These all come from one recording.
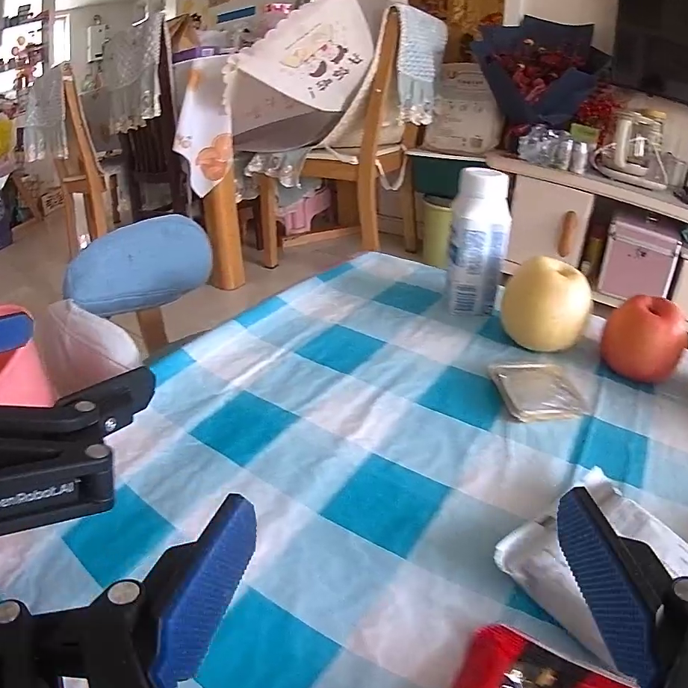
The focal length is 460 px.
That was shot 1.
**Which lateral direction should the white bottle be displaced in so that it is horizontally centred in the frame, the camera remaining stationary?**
left

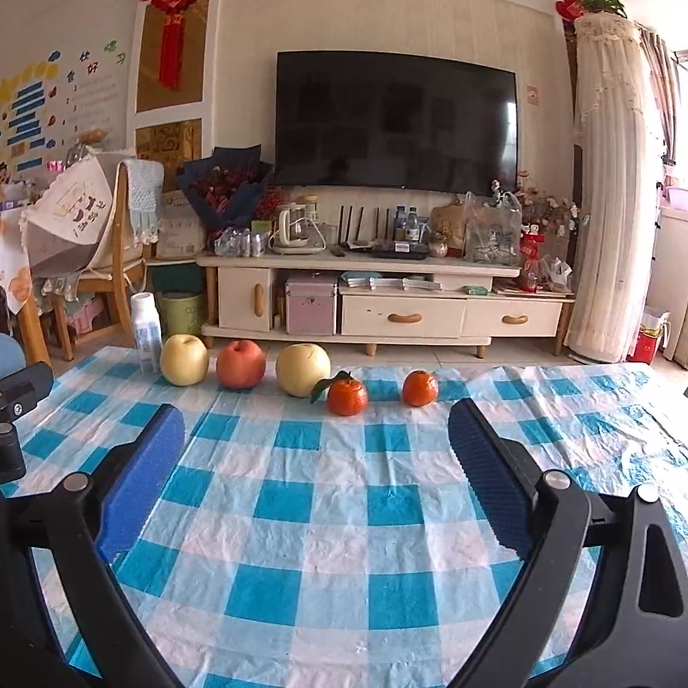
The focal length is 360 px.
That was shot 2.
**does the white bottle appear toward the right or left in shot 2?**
left

